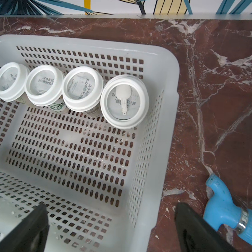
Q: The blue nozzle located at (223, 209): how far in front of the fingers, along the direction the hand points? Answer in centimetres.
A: 7.7 cm.
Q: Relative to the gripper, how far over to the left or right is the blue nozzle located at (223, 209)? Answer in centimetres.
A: Right 15.3 cm.
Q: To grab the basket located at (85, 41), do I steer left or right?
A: Left.
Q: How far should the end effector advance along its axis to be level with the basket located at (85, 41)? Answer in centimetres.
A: 20.8 cm.
